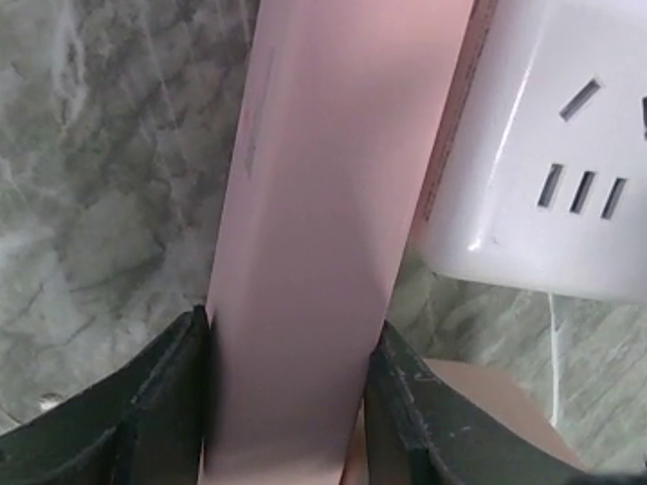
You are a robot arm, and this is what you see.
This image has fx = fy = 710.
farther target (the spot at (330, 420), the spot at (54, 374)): spot at (54, 374)
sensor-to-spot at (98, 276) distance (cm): 15
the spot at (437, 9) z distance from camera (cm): 11
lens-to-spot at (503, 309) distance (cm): 21
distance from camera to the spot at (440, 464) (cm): 7
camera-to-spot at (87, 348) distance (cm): 16
